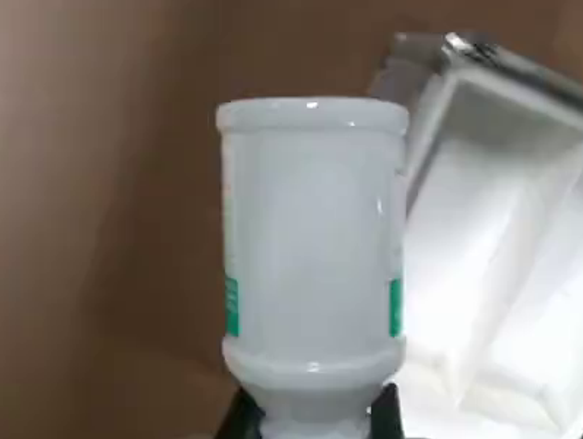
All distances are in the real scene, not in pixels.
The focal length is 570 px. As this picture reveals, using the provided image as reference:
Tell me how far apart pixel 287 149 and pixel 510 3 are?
25.4cm

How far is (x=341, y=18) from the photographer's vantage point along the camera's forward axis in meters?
0.313

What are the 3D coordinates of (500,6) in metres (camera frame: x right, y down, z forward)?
(0.119, -0.121, 0.312)

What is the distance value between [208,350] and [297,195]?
0.900 feet

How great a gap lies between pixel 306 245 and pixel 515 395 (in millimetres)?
233

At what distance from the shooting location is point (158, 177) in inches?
13.32

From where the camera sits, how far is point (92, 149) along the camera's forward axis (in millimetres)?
332

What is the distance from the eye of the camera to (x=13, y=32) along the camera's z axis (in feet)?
1.025

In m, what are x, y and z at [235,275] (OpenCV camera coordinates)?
(-0.012, 0.013, 0.131)

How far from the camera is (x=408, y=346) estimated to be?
284 mm

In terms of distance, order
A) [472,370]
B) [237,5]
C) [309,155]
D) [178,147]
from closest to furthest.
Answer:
[309,155], [472,370], [237,5], [178,147]

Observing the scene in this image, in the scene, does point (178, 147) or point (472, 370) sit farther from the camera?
point (178, 147)

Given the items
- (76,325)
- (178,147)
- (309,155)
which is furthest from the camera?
(76,325)

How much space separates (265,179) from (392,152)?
0.029m

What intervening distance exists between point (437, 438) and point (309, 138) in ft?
0.708

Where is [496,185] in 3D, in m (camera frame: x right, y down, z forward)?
(0.098, -0.016, 0.263)

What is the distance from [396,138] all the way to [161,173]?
0.231m

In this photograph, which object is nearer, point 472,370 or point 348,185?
point 348,185

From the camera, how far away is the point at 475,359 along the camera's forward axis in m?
0.264

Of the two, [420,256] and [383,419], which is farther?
[420,256]

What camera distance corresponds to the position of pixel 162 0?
309mm

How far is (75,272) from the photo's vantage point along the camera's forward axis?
35.5cm

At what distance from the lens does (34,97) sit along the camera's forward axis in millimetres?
323
